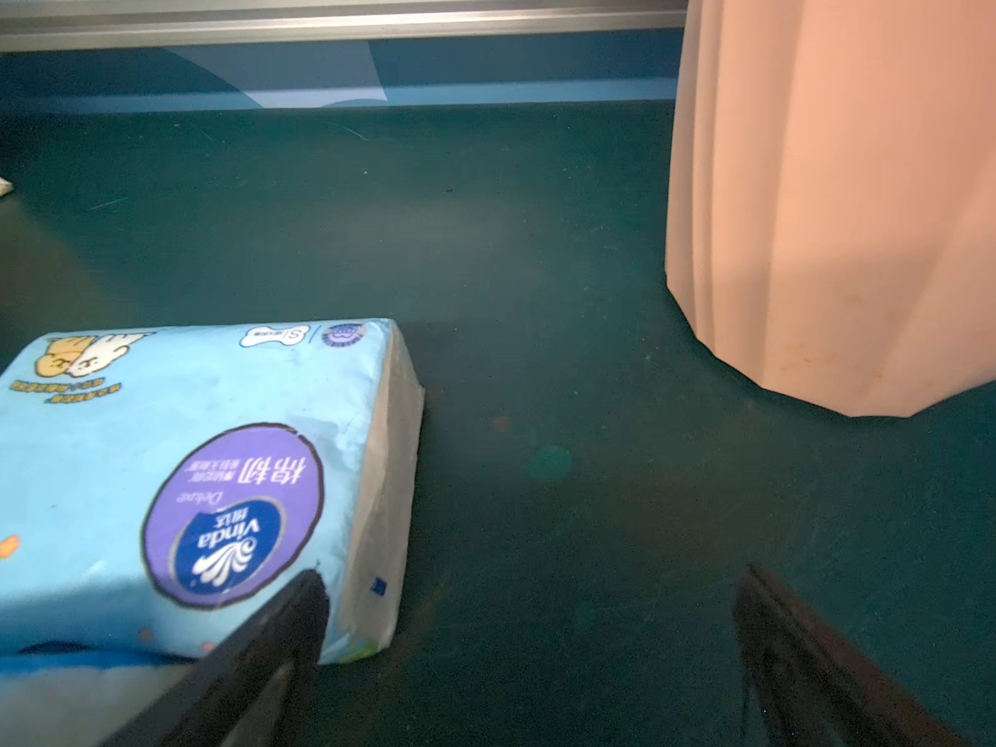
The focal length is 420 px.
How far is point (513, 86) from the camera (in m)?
0.38
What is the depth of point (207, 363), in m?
0.15
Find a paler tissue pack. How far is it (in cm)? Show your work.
Pixel: (145, 471)
Opposite edges: (170, 327), (170, 656)
Size in the image = 656 - 327 = 329 px
Physical size ≈ 10.7 cm
Distance from the camera = focal length * physical size / size in the image = 420 * 10.7 / 329 = 13.7 cm
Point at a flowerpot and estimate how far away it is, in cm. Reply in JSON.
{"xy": [883, 197], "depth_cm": 11.1}
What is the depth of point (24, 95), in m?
0.39
